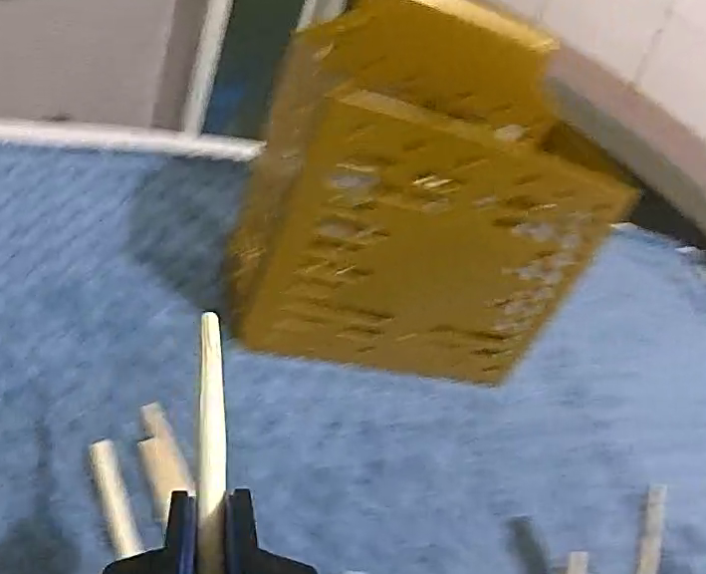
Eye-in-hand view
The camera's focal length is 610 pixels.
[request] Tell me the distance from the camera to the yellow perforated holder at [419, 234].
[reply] The camera sees the yellow perforated holder at [419, 234] at a depth of 24.7 cm.
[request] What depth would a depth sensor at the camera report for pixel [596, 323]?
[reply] The range from the camera to pixel [596, 323] is 42.3 cm.
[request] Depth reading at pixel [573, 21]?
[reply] The camera is separated from pixel [573, 21] by 150.6 cm.
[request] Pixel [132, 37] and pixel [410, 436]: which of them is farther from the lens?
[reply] As for pixel [132, 37] and pixel [410, 436], the farther away is pixel [132, 37].
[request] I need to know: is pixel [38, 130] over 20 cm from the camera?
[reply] yep
